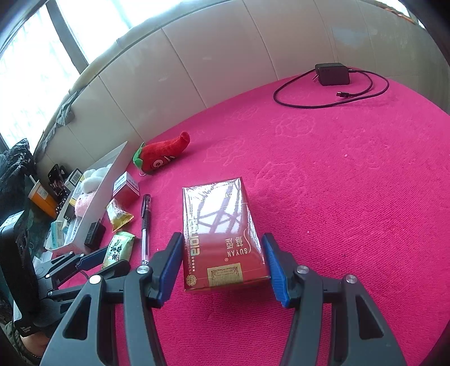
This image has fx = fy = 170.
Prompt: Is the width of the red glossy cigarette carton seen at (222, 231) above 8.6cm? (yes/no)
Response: No.

